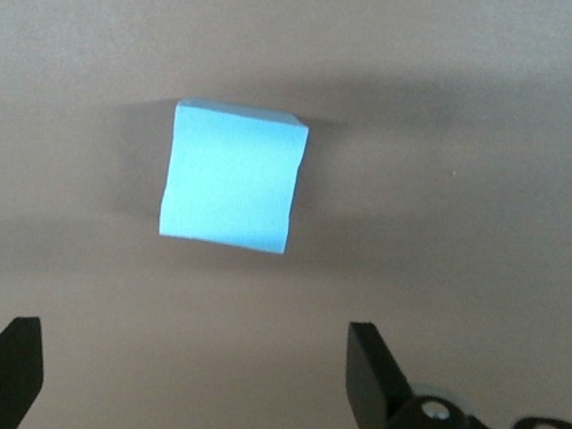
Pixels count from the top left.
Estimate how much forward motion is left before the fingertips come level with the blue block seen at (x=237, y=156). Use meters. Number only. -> 0.075
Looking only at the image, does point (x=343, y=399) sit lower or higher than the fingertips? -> lower
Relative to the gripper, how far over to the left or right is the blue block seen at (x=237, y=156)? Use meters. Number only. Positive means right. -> 0.015
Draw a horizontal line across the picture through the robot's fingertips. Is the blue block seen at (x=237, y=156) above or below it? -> above
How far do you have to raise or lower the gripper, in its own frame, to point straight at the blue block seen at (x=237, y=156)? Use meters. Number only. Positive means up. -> 0.056
